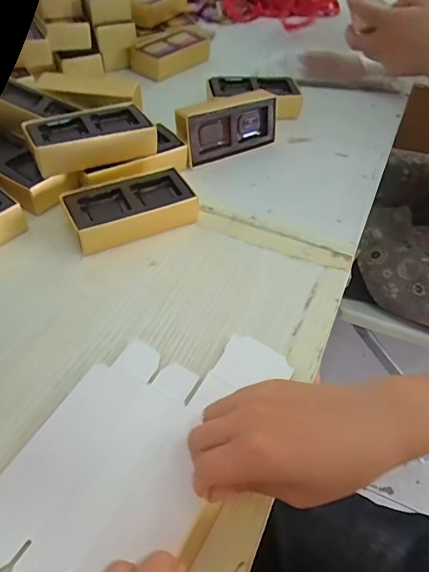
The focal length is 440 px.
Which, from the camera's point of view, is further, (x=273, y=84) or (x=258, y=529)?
(x=273, y=84)

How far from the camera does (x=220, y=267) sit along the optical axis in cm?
38.2

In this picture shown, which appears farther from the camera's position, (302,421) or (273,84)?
(273,84)

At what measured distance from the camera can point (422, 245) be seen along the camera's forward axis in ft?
2.256

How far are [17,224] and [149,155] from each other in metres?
0.144

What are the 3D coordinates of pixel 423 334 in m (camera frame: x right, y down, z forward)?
(0.346, 0.081, 0.721)

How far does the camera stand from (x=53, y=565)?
0.780 ft

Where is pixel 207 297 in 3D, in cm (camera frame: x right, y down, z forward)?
(-0.6, 0.9, 36.0)

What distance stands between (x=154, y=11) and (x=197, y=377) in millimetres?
613

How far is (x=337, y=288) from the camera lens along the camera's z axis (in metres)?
0.378

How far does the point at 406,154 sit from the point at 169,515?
0.812m

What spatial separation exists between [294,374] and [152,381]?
0.103 metres

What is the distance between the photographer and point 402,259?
2.223 feet

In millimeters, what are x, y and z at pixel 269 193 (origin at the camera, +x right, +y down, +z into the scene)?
(58, -98, 458)

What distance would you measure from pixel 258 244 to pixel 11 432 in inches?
10.03

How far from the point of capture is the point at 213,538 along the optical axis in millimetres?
248

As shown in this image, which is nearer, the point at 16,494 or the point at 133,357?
the point at 16,494

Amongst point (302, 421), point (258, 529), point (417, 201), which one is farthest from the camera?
point (417, 201)

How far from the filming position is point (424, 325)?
28.25 inches

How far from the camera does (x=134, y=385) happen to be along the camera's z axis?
11.93 inches

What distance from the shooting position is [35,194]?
1.330ft

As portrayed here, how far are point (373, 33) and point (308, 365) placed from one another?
480 mm

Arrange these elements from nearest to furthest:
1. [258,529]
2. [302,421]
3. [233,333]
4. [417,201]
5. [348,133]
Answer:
1. [302,421]
2. [258,529]
3. [233,333]
4. [348,133]
5. [417,201]
